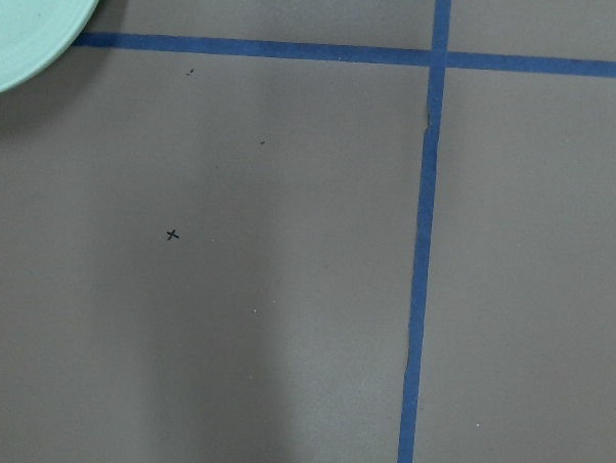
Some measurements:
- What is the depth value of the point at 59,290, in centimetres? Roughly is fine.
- Around 32 centimetres
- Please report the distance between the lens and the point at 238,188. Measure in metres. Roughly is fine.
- Around 0.31 metres
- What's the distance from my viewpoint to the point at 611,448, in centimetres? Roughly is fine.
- Around 32 centimetres
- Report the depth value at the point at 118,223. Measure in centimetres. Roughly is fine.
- Around 32 centimetres
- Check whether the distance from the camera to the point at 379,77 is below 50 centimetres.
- Yes
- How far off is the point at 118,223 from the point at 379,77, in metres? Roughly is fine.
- Around 0.20 metres
